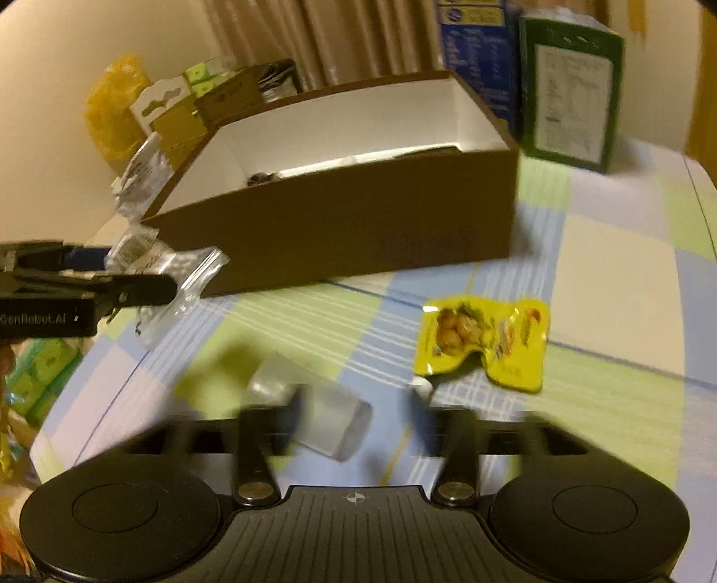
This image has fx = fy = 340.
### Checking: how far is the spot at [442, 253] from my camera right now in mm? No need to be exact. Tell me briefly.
294 millimeters or so.

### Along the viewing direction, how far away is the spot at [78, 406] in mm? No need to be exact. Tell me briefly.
Approximately 285 millimeters.

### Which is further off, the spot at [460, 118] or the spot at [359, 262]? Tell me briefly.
The spot at [460, 118] is farther.

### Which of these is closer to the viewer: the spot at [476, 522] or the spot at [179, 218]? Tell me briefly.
Pretty sure it's the spot at [476, 522].

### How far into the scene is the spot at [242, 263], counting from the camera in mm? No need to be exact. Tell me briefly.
Roughly 309 millimeters from the viewpoint.

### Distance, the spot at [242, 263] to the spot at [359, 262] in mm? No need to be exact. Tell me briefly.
About 110 millimeters.

